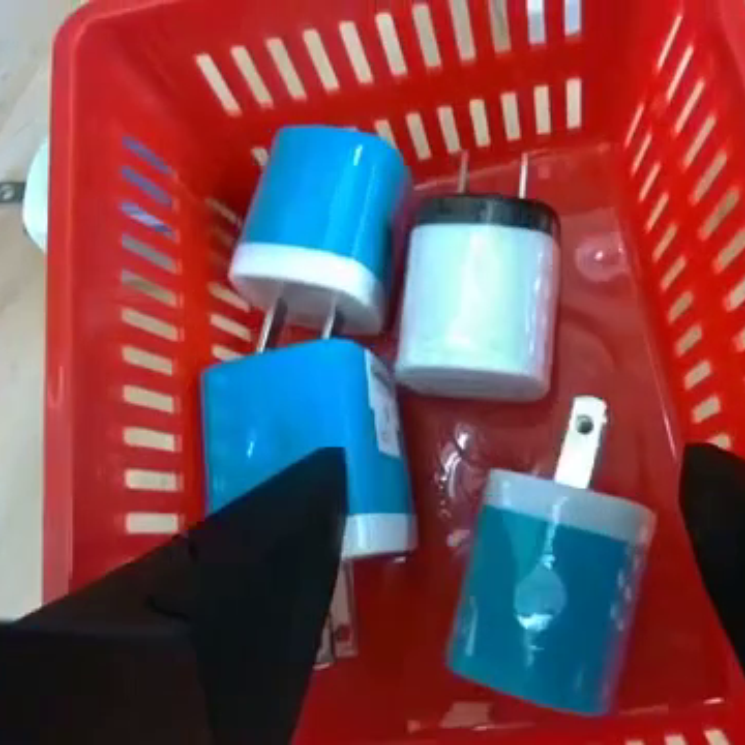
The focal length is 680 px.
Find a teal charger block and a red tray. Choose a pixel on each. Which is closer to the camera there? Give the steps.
Teal charger block: at (296, 400), depth ≈ 11.9 cm
Red tray: at (619, 90), depth ≈ 14.4 cm
Compare the depths: 11.9 < 14.4
Closer to the camera: teal charger block
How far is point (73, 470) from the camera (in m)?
0.097
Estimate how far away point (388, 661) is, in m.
0.137
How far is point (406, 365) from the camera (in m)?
0.125
